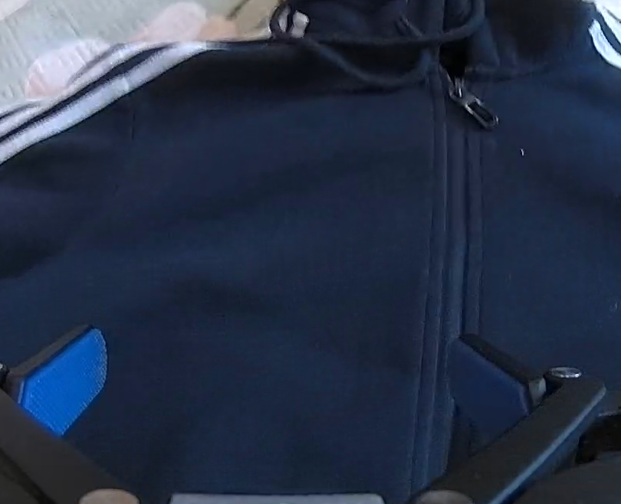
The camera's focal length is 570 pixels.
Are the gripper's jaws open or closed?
The gripper is open.

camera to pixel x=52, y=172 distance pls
Around 309 mm

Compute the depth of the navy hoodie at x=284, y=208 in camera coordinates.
Around 276 mm

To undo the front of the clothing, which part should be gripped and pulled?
The zipper's metal pull tab

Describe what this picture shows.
A dark navy zip-up top with a drawstring and white stripes on the shoulders lies on a pale patterned surface, with a gripper's two blue-padded fingers in front of it.

